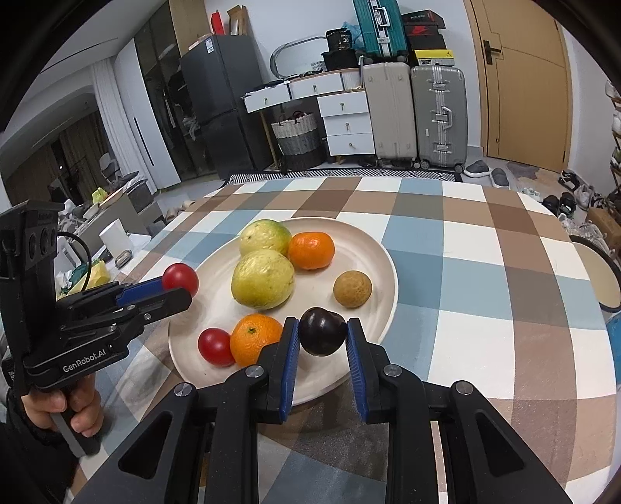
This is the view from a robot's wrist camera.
Input: Set the gripper width for the brown fruit at <352, 289>: how wide is it?
A: 12 mm
B: 7 mm
C: 18 mm
D: 29 mm
Output: D
Input: Length of the straight line joining the cream plate at <214, 307> and the red tomato at <214, 342>?
A: 72 mm
B: 38 mm
Output: A
Input: Compare the depth of the red tomato at <214, 342> and the cream plate at <214, 307>. Which is farther?
A: the cream plate
B: the red tomato
Output: A
Input: What's the depth to the brown fruit at <352, 289>?
A: 175 mm
B: 89 mm
Output: A
